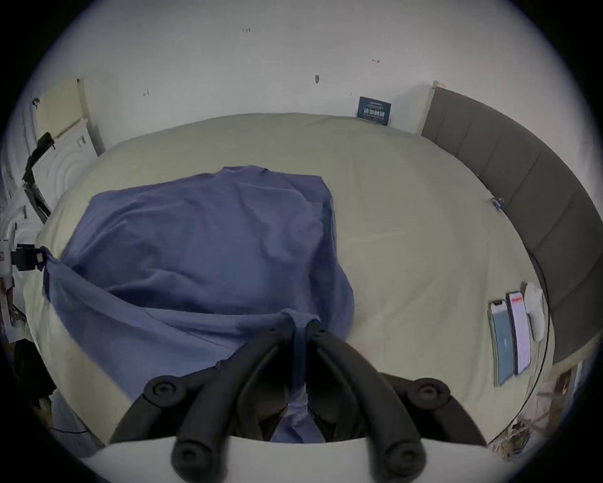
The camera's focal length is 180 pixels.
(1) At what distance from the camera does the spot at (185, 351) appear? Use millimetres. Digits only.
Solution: 131
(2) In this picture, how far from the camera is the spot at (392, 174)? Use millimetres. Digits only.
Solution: 337
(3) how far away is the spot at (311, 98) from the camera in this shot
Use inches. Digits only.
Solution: 27.0
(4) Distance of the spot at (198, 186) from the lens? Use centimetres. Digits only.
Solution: 25.9
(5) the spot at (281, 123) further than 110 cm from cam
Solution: nope
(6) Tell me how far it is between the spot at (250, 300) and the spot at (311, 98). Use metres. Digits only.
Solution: 0.921
